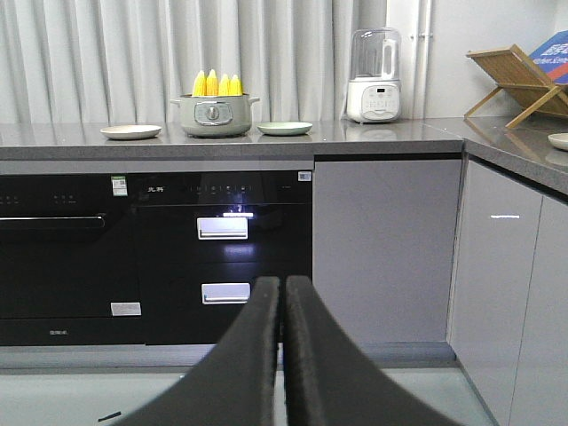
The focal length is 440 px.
Were the pot seen at (206, 115) and the white blender placed side by side, the wider one would be the white blender.
The horizontal direction the white blender must move in the image to reach the wooden rack seen at (517, 75) is right.
Relative to the pot seen at (206, 115), the wooden rack seen at (517, 75) is on the right in the image.
The photo shows the cream plate seen at (129, 132), relative to the white blender, on the left.
